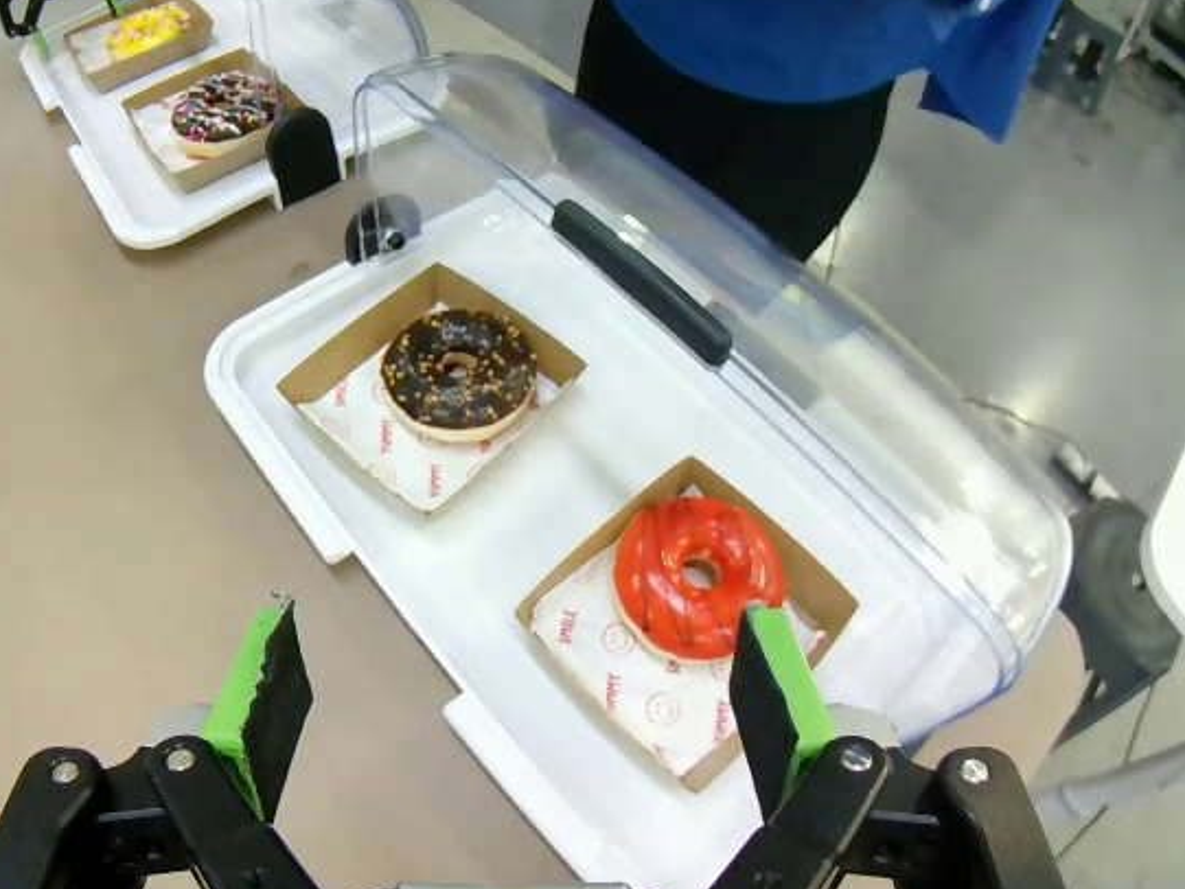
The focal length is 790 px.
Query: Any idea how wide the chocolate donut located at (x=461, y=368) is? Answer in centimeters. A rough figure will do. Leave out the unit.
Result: 9
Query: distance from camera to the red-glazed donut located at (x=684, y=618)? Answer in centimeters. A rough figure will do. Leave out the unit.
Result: 39
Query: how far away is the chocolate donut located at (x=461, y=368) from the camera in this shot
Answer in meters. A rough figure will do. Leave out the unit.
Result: 0.48
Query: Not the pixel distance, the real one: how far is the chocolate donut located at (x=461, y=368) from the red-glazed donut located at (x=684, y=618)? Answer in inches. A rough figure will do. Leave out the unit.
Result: 8
